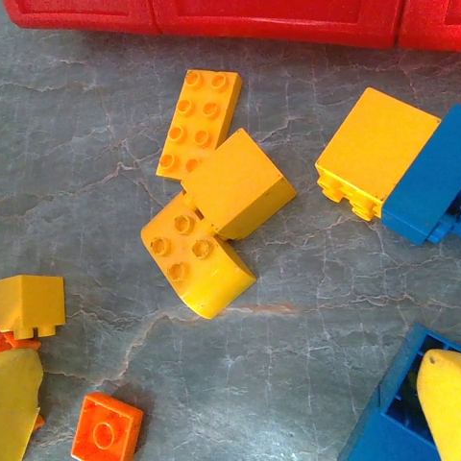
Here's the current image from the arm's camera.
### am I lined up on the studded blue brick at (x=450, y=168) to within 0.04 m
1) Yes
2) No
2

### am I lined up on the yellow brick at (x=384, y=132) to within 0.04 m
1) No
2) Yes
1

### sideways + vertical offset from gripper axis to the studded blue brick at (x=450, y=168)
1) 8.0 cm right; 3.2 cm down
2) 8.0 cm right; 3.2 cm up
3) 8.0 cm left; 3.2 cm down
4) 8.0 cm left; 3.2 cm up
2

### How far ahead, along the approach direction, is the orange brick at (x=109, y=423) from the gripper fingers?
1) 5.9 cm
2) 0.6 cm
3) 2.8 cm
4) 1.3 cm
1

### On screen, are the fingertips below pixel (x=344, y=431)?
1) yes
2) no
2

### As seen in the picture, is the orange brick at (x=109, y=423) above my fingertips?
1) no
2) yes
1

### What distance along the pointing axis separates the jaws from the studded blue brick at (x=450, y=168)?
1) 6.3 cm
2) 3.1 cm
1

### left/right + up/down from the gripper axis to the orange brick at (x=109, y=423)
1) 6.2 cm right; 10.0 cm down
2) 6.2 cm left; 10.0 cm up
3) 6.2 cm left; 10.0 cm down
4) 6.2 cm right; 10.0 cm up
3

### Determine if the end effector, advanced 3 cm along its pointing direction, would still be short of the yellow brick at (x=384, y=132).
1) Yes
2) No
1

